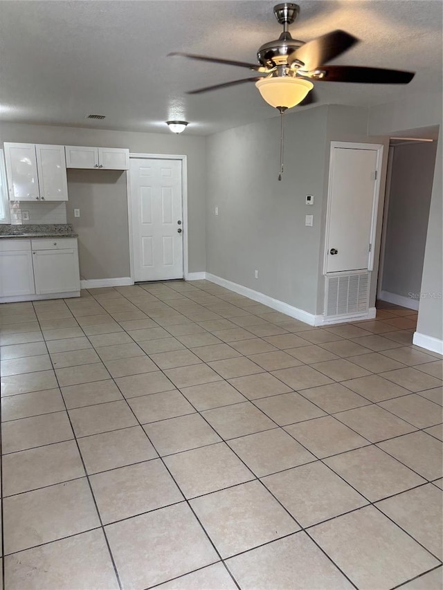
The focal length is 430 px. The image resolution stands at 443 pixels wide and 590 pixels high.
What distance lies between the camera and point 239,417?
9.57ft

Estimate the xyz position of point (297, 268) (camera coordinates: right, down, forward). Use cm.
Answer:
(91, -32, 516)

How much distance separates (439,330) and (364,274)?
1.20 metres

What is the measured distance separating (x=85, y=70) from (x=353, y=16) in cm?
207

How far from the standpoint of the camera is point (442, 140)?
389 cm

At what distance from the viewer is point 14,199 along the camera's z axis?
5906mm

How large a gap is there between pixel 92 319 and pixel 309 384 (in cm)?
290

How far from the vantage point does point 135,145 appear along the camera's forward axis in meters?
6.71

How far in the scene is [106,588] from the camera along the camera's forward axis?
1.65m

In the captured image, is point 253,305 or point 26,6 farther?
point 253,305

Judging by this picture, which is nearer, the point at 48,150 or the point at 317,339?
the point at 317,339

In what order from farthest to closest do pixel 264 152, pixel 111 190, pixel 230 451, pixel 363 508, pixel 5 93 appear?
pixel 111 190, pixel 264 152, pixel 5 93, pixel 230 451, pixel 363 508

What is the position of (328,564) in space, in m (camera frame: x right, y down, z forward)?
(0.44, 1.11, 1.77)

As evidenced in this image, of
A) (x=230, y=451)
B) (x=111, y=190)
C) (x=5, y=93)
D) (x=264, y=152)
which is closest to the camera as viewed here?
(x=230, y=451)

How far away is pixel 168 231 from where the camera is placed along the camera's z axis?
7316 millimetres

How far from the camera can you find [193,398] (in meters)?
3.18

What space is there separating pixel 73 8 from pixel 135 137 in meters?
4.55

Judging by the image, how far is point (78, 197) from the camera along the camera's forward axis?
6.53 m

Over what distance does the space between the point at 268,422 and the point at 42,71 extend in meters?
3.19

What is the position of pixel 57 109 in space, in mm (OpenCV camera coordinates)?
(-1887, -2138, 4945)

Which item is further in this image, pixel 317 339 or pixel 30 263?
pixel 30 263

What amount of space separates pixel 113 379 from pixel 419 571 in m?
2.47

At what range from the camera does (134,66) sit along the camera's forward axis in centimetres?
323
